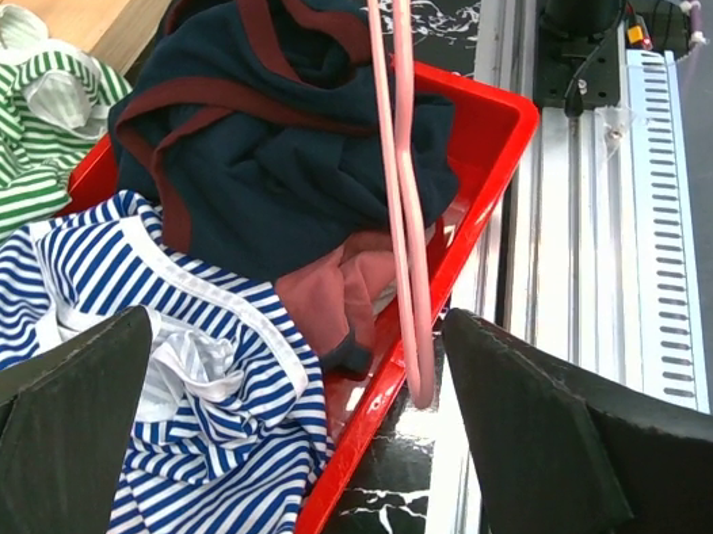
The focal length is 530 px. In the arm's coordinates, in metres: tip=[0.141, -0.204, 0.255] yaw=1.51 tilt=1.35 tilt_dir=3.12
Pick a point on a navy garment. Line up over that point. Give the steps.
Navy garment: at (244, 128)
Spot straight below the gripper: (346, 429)
Gap right in the picture ≈ -0.056 m
Gap up in the picture ≈ 0.173 m
Picture right, in the arm's axes = (cos(yaw), sin(yaw)) = (cos(1.51), sin(1.51)) = (0.061, 0.998)
Picture up, in the arm's axes = (-sin(yaw), cos(yaw)) = (-0.998, 0.061)
Move = gap right * picture right + gap up * picture up = -0.056 * (0.061, 0.998) + 0.173 * (-0.998, 0.061) = (-0.176, -0.045) m
New position = tip + move = (0.141, -0.204) + (-0.176, -0.045) = (-0.035, -0.249) m
Distance to move = sqrt((-0.176)^2 + (-0.045)^2) = 0.182 m
Lined up before the move (within 0.02 m)? 0.182 >= 0.02, so no
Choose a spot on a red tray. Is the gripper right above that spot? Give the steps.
Red tray: at (494, 121)
Spot straight below the gripper: (346, 429)
Gap right in the picture ≈ 0.115 m
Gap up in the picture ≈ 0.222 m
Picture right, in the arm's axes = (cos(yaw), sin(yaw)) = (cos(1.51), sin(1.51)) = (0.061, 0.998)
Picture up, in the arm's axes = (-sin(yaw), cos(yaw)) = (-0.998, 0.061)
Move = gap right * picture right + gap up * picture up = 0.115 * (0.061, 0.998) + 0.222 * (-0.998, 0.061) = (-0.215, 0.128) m
New position = tip + move = (0.141, -0.204) + (-0.215, 0.128) = (-0.074, -0.076) m
Distance to move = sqrt((-0.215)^2 + 0.128^2) = 0.250 m
Lined up (within 0.02 m)? 0.250 >= 0.02, so no
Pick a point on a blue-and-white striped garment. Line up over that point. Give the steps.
Blue-and-white striped garment: at (214, 477)
Spot straight below the gripper: (346, 429)
Gap right in the picture ≈ -0.081 m
Gap up in the picture ≈ -0.024 m
Picture right, in the arm's axes = (cos(yaw), sin(yaw)) = (cos(1.51), sin(1.51)) = (0.061, 0.998)
Picture up, in the arm's axes = (-sin(yaw), cos(yaw)) = (-0.998, 0.061)
Move = gap right * picture right + gap up * picture up = -0.081 * (0.061, 0.998) + (-0.024) * (-0.998, 0.061) = (0.019, -0.082) m
New position = tip + move = (0.141, -0.204) + (0.019, -0.082) = (0.160, -0.286) m
Distance to move = sqrt(0.019^2 + (-0.082)^2) = 0.084 m
Lined up before the move (within 0.02 m)? 0.084 >= 0.02, so no
